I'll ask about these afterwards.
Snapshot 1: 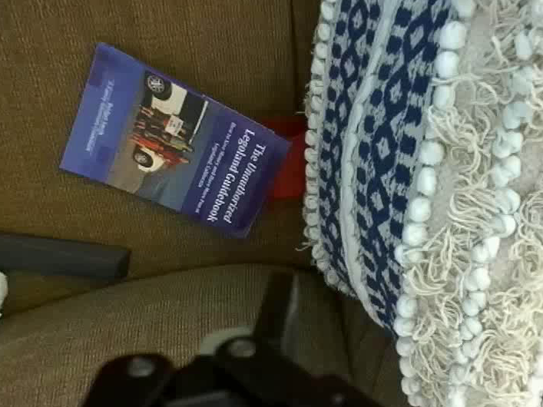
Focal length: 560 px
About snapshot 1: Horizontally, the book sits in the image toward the left.
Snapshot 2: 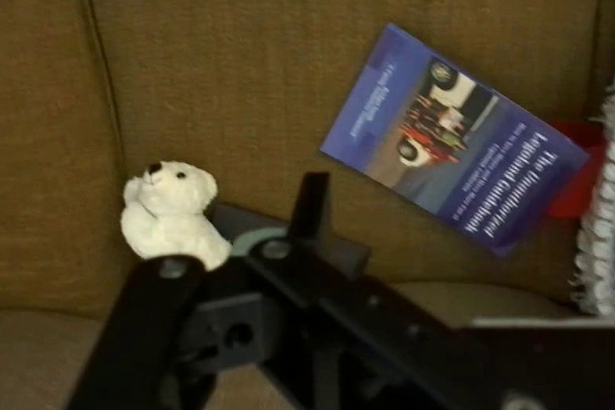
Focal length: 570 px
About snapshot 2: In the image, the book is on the right.
